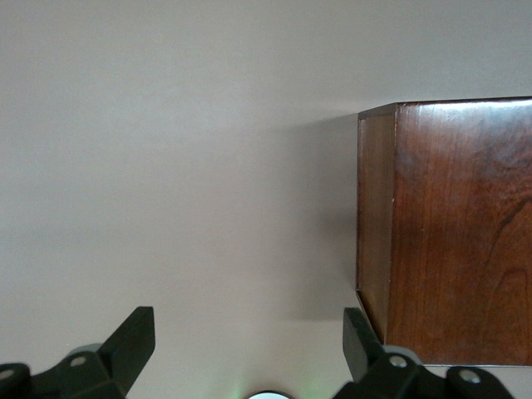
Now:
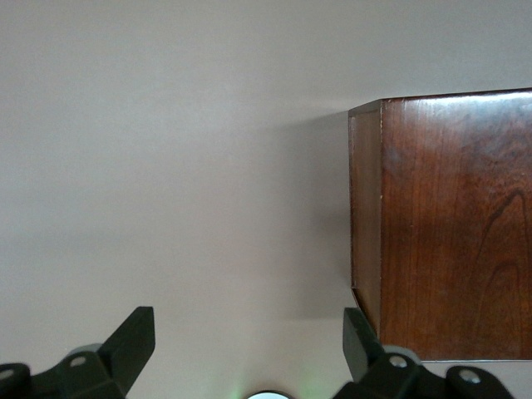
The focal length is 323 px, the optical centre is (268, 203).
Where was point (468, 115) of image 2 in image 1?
[482, 121]
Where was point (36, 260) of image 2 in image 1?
[40, 255]
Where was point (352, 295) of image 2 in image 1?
[356, 297]
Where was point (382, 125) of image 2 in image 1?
[396, 128]
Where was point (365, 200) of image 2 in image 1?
[374, 203]
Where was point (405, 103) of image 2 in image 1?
[420, 107]
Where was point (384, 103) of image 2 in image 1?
[399, 107]
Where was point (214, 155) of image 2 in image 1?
[222, 153]
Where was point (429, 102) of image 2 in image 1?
[444, 107]
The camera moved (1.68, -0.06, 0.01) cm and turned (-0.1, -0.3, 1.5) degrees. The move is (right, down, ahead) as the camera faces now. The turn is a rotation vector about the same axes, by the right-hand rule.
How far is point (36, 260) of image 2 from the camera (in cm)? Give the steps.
Same point in image 1: (40, 255)
Lens distortion: small
Corrected for the turn = (40, 255) rotated by (0.1, 0.3, -1.5) degrees = (44, 260)
Shift in x = 44 - 36 = 8 px, too small to triangulate
Depth ~ 67.0 cm
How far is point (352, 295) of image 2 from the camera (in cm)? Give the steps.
Same point in image 1: (356, 297)
Lens distortion: small
Corrected for the turn = (356, 297) rotated by (0.1, 0.3, -1.5) degrees = (360, 294)
Shift in x = 360 - 352 = 8 px, too small to triangulate
Depth ~ 63.9 cm
